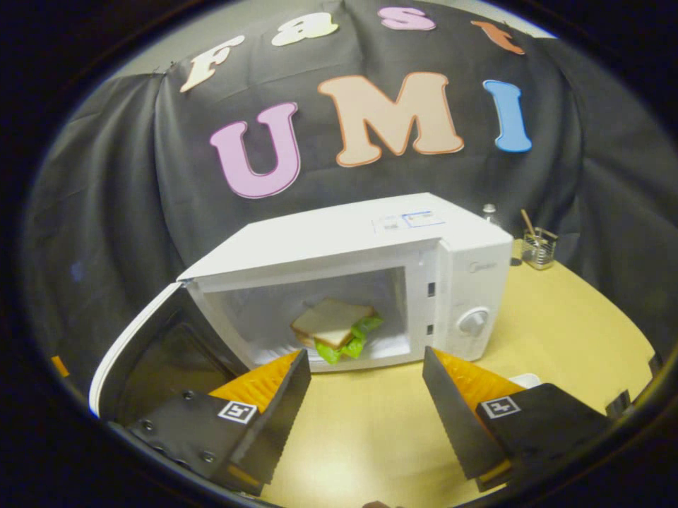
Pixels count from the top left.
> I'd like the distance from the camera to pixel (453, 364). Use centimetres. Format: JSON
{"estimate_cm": 10.2}
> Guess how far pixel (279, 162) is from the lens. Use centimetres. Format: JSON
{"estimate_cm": 57.6}
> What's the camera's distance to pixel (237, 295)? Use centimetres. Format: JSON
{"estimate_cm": 38.7}
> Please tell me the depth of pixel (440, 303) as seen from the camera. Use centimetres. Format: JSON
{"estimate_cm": 24.3}
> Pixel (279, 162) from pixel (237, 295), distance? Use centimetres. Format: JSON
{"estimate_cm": 42.3}
